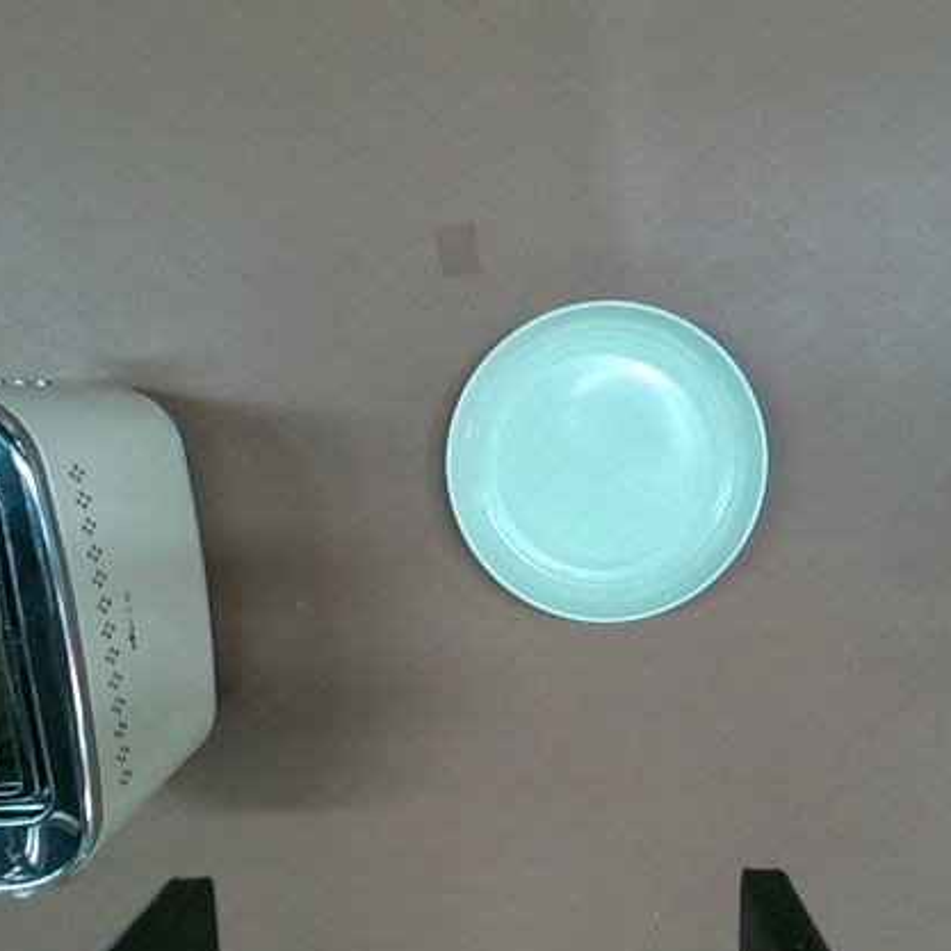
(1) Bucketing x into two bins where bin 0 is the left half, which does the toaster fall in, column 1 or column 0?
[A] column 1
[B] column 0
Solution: B
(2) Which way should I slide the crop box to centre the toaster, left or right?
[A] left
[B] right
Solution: A
